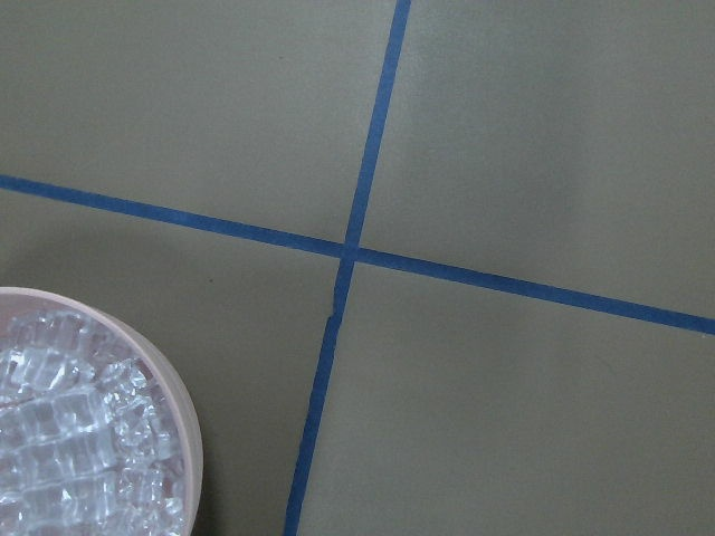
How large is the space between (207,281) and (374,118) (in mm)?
163

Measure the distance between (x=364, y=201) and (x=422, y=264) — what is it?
59 mm

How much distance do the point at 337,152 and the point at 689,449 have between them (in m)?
0.309

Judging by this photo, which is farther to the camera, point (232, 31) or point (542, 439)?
point (232, 31)

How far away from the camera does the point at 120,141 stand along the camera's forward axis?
368 mm

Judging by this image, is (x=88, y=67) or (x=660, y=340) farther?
(x=88, y=67)

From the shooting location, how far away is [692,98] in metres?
0.355

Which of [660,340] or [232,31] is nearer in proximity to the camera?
[660,340]

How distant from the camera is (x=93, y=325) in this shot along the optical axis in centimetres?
30.3

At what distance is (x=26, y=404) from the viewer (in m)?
0.293

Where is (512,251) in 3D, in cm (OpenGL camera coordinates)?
(10.5, 1.0, -35.2)

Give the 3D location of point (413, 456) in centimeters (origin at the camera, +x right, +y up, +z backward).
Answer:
(3.7, -12.7, -34.6)

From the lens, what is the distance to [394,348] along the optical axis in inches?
13.81

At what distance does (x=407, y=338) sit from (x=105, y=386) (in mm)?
188

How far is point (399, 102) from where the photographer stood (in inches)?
14.27

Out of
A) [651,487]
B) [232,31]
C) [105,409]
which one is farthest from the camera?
[232,31]

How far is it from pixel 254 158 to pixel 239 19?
10.2 cm

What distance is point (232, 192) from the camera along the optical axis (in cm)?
36.2

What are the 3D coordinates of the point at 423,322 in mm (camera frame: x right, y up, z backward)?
(44, -38, -351)

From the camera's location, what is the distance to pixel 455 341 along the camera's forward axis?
350mm

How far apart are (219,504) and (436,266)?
218 mm

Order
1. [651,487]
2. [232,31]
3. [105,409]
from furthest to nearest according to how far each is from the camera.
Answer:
[232,31] > [651,487] > [105,409]

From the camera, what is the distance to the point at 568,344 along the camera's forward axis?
1.138 feet
